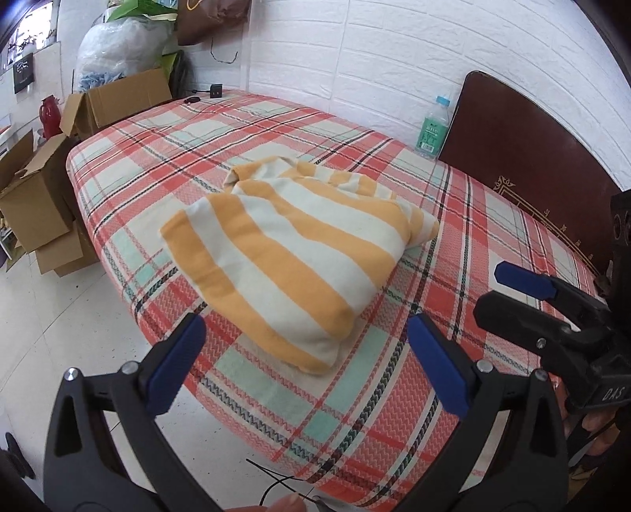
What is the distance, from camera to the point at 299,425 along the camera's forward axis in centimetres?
13.3

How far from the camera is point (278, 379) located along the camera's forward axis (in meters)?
0.15

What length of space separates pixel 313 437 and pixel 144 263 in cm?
21.8

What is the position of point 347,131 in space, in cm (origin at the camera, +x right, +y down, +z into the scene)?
(9.0, -25.8, 48.8)

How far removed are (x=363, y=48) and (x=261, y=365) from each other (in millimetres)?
666

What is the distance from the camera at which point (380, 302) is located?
207mm

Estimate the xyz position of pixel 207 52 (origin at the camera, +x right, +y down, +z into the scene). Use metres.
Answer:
(-0.383, -0.760, 0.651)

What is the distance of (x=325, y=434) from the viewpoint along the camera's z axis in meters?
0.13

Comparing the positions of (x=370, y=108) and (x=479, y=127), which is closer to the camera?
(x=479, y=127)

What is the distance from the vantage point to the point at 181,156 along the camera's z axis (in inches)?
13.72

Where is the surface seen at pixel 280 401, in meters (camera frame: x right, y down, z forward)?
(-0.018, 0.107, 0.144)

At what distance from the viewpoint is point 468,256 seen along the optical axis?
0.26m

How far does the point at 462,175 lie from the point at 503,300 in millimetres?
479

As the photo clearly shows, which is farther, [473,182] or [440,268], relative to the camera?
[473,182]

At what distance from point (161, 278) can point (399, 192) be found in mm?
326

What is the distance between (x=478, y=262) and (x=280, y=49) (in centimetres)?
73.9

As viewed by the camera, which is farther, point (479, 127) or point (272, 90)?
point (272, 90)

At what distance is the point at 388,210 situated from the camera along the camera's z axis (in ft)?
0.64

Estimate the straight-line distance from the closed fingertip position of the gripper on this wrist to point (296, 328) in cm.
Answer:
2.6

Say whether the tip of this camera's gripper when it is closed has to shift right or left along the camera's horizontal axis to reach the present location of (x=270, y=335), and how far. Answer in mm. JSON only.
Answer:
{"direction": "left", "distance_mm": 23}

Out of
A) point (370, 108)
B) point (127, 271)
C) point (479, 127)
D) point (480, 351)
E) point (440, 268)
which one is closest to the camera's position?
point (480, 351)

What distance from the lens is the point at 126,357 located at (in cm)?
59.6

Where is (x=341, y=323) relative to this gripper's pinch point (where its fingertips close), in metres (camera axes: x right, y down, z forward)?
(0.024, 0.016, 0.025)

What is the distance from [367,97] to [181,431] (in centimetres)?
106.9

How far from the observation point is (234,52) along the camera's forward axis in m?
0.61

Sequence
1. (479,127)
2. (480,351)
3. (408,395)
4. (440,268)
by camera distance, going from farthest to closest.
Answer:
(479,127)
(440,268)
(480,351)
(408,395)

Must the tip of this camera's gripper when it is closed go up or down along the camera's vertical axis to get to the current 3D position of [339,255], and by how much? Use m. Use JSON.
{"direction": "up", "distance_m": 0.030}
